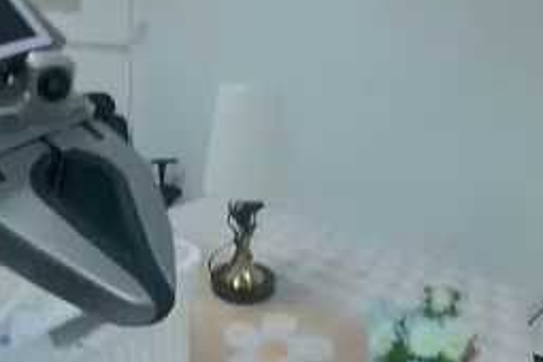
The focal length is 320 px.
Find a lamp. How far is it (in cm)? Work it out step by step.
Position in the image: (241, 147)
Endpoints: (209, 194), (282, 194)
Size in the image = 282 - 209 = 73 px
Real size ≈ 11.9 cm
Distance from the camera = focal length · real size / size in the image = 320 · 11.9 / 73 = 52.2 cm
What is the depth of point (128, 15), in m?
2.122
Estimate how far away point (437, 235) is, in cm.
142.9
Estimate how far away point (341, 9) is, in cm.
136.3
